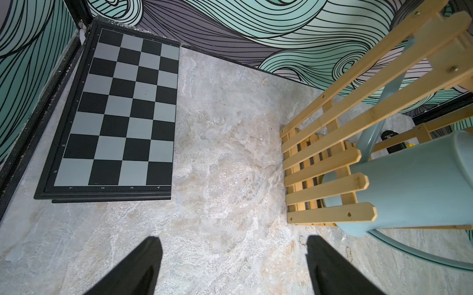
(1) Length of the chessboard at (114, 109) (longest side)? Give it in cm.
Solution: 31.5 cm
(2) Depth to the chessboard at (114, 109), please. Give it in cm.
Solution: 27.2 cm
